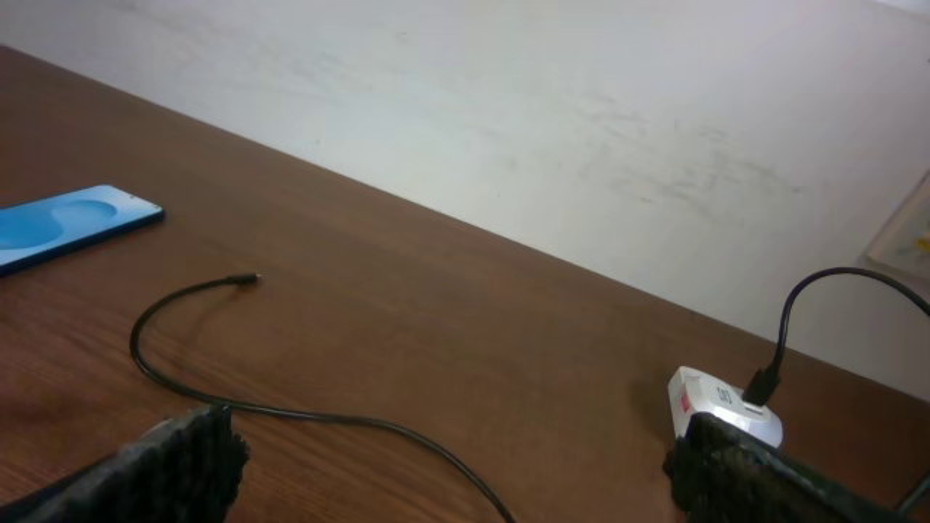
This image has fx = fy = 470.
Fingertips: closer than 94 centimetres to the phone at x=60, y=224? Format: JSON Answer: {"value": true}
